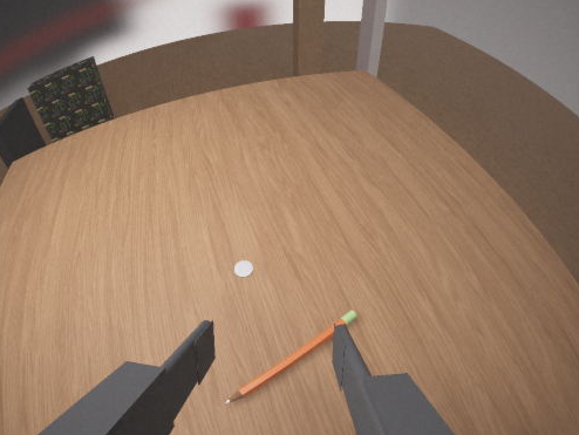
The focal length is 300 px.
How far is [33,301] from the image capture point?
0.268 metres

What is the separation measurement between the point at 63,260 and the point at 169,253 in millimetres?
155

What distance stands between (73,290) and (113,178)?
0.624 feet

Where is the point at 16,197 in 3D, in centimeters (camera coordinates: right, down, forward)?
(-49.9, -4.3, 39.5)

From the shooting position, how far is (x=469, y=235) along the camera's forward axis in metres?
0.329

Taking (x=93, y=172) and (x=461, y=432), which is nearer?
(x=461, y=432)

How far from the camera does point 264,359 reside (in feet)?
0.797

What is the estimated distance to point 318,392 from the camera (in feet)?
0.730

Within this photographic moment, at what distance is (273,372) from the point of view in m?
0.228

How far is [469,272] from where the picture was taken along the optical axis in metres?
0.294

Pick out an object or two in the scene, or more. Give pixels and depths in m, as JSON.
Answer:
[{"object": "coin", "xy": [243, 269], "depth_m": 0.302}, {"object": "pencil", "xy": [291, 359], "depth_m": 0.235}]

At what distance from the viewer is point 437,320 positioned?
26.0cm

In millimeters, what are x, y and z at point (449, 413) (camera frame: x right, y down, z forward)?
(140, 170, 199)

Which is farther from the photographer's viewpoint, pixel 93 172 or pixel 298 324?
pixel 93 172

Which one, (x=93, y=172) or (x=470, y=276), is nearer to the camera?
(x=470, y=276)

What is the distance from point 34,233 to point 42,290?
0.378 ft

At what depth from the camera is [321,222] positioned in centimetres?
34.4

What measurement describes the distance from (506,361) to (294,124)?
17.50 inches
